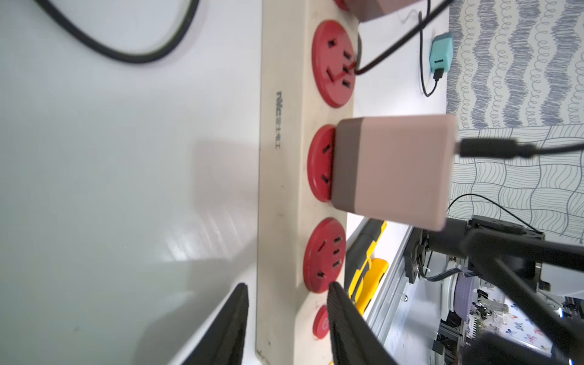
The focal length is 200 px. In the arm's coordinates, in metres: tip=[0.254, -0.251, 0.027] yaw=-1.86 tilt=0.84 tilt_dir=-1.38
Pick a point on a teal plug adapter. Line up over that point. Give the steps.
Teal plug adapter: at (443, 50)
Where the gripper would land: (288, 293)
Offset right in the image ≈ 0.360 m
Offset up in the image ≈ 0.214 m
Image right, in the arm's axes = (cos(yaw), sin(yaw)) = (cos(-1.86), sin(-1.86)) = (-0.285, -0.958)
Image up, in the arm's axes = (-sin(yaw), cos(yaw)) = (0.958, -0.285)
Move = offset right × image right + offset up × image up = 0.360 × (-0.285, -0.958) + 0.214 × (0.958, -0.285) = (0.102, -0.406) m
Goal = tip + move = (0.254, -0.251) + (0.102, -0.406) = (0.356, -0.657) m
Distance to move = √(0.102² + (-0.406)²) = 0.419 m
Lined up to begin with (within 0.02 m)? 0.419 ≥ 0.02, so no
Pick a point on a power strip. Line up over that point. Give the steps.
Power strip: at (297, 110)
Where the gripper would land: (288, 293)
Offset right in the image ≈ 0.002 m
Offset up in the image ≈ 0.077 m
Image right, in the arm's axes = (cos(yaw), sin(yaw)) = (cos(-1.86), sin(-1.86)) = (-0.285, -0.958)
Image up, in the arm's axes = (-sin(yaw), cos(yaw)) = (0.958, -0.285)
Move = offset right × image right + offset up × image up = 0.002 × (-0.285, -0.958) + 0.077 × (0.958, -0.285) = (0.073, -0.024) m
Goal = tip + move = (0.254, -0.251) + (0.073, -0.024) = (0.327, -0.275) m
Distance to move = √(0.073² + (-0.024)²) = 0.077 m
Lined up to begin with (within 0.02 m)? 0.077 ≥ 0.02, so no
